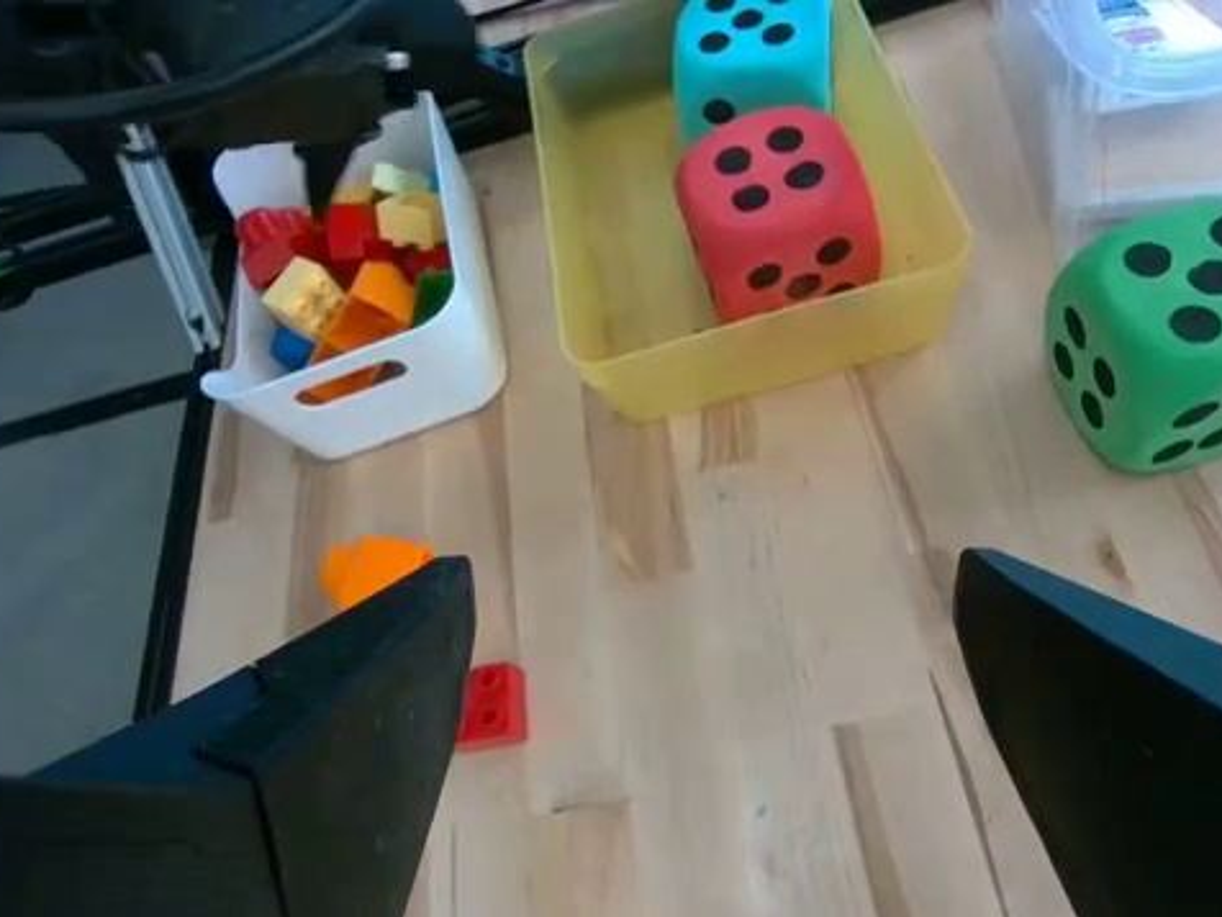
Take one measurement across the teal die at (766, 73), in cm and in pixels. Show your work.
Physical size ≈ 8.0 cm
Edges: (673, 73), (830, 73)
Size in pixels = 830 − 673 = 157 px
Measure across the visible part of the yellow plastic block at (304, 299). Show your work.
Physical size ≈ 3.4 cm
Edges: (285, 324), (325, 274)
Size in pixels = √((325 − 285)² + (324 − 274)²) = 64 px
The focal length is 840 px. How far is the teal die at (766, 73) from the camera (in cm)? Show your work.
Distance = focal length × physical size ÷ size in pixels = 840 × 8.0 ÷ 157 = 42.8 cm
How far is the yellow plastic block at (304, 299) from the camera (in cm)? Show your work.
Distance = focal length × physical size ÷ size in pixels = 840 × 3.4 ÷ 64 = 44.6 cm
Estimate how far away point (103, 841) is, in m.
0.044
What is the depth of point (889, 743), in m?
0.331
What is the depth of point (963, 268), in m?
0.354
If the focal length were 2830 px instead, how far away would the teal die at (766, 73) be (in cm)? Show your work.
Distance = focal length × physical size ÷ size in pixels = 2830 × 8.0 ÷ 157 = 144.2 cm
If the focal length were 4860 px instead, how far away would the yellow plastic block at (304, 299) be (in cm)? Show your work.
Distance = focal length × physical size ÷ size in pixels = 4860 × 3.4 ÷ 64 = 258.2 cm
